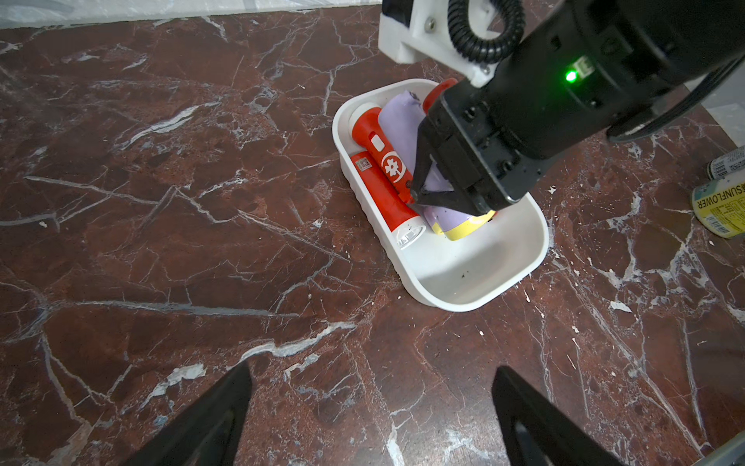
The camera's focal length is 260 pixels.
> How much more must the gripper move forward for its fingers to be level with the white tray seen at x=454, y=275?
About 189 millimeters, forward only.
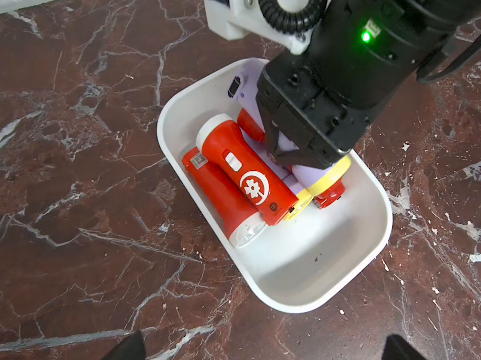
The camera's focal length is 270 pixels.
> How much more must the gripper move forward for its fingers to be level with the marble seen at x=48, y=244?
About 177 millimeters, forward only.
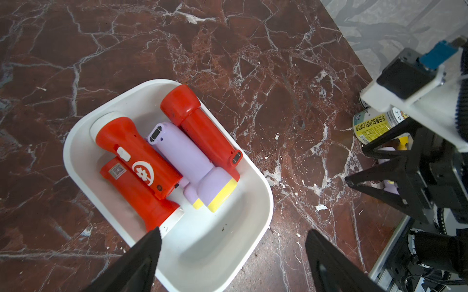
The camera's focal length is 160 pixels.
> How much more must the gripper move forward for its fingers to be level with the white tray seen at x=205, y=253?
About 86 millimeters, forward only.
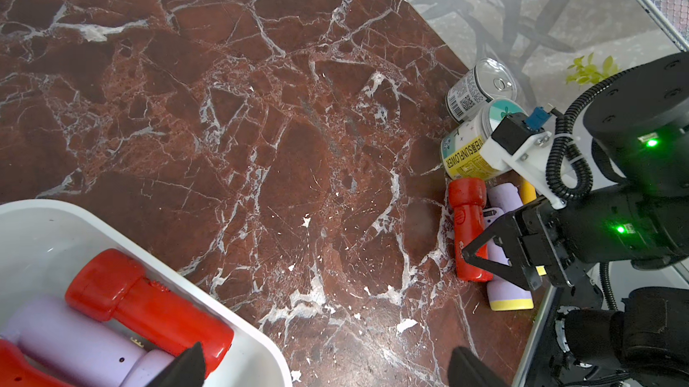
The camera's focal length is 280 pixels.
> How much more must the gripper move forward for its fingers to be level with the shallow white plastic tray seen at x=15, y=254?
About 108 millimeters, forward only.
